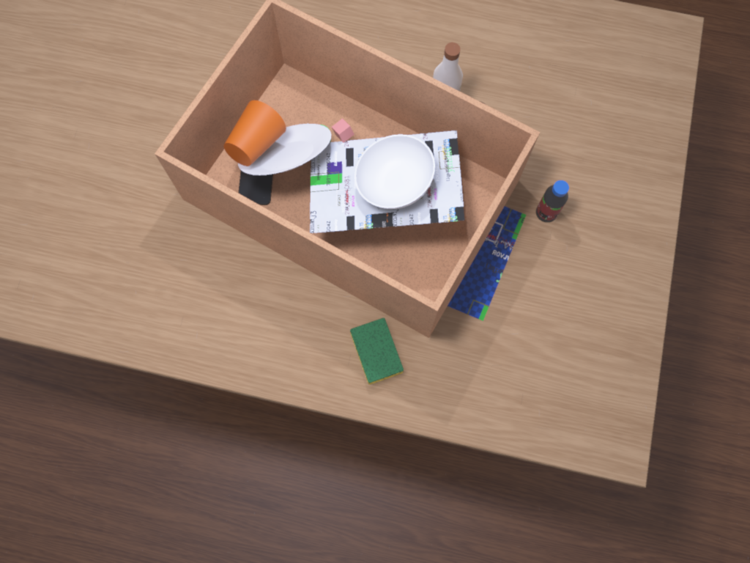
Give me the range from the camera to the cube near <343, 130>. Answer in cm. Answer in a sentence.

It's 153cm away.

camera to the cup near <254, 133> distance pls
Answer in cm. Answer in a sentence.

That's 148cm.

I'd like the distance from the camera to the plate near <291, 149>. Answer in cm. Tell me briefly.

156cm or so.

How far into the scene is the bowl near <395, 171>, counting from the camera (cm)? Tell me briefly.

About 150cm.

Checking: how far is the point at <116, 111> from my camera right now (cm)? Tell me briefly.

169cm or so.

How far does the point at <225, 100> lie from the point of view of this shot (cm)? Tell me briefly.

Roughly 155cm from the viewpoint.

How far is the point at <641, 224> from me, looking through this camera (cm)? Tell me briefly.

161cm from the camera.

